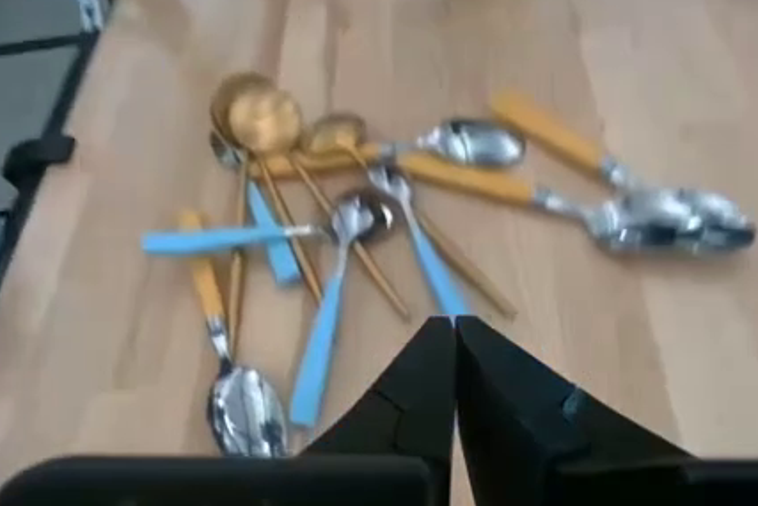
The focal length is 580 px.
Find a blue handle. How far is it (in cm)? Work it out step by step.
Location: (318, 348)
Opposite edges: (300, 425), (337, 270)
Apparent span = sqrt((337 - 300)^2 + (425 - 270)^2) = 159 px
Physical span ≈ 9.0 cm
Distance from the camera = focal length * physical span / apparent span = 580 * 9.0 / 159 = 32.8 cm
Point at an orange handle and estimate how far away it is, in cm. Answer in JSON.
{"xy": [517, 110], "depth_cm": 39.2}
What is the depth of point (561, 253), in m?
0.34
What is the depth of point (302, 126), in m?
0.41
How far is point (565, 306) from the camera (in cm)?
32.0
